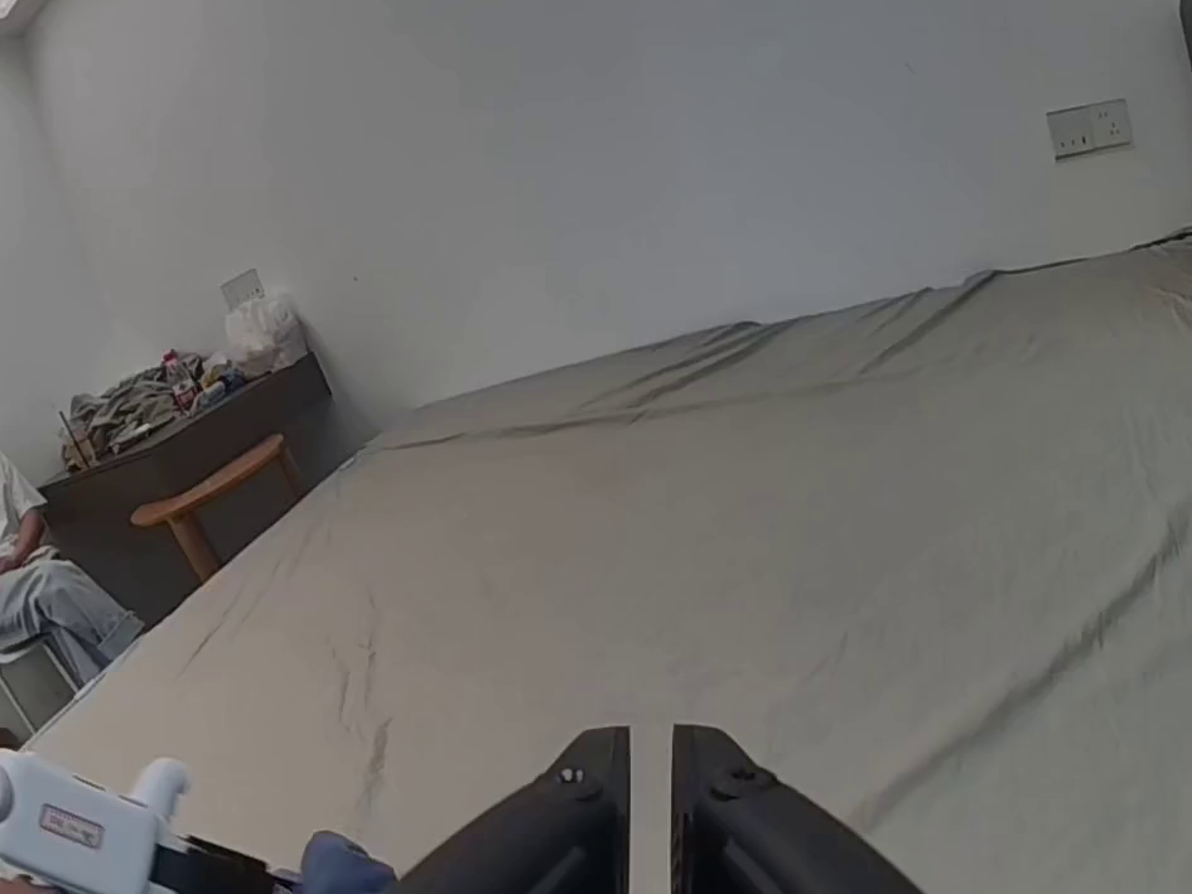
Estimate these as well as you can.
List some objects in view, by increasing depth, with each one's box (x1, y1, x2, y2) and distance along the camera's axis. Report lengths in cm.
white wall socket: [1046, 97, 1133, 160]; 116.3 cm
wooden chair: [130, 434, 304, 584]; 135.6 cm
dark desk: [42, 356, 329, 624]; 165.8 cm
white plastic bag: [226, 294, 307, 380]; 178.8 cm

